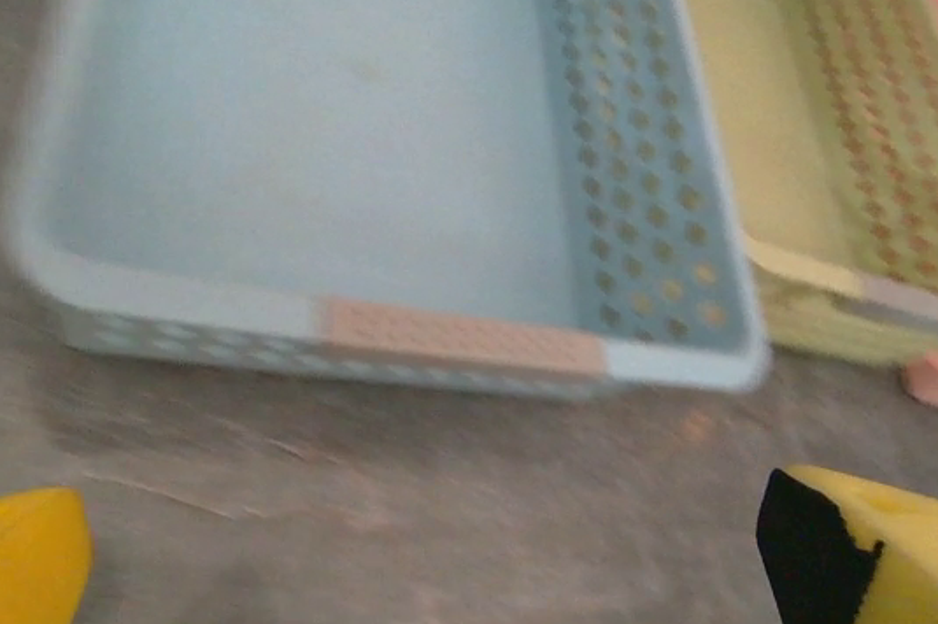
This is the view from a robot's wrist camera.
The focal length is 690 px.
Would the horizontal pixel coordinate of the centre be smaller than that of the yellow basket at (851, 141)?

Yes

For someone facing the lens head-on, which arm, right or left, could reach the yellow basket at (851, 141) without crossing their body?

Left

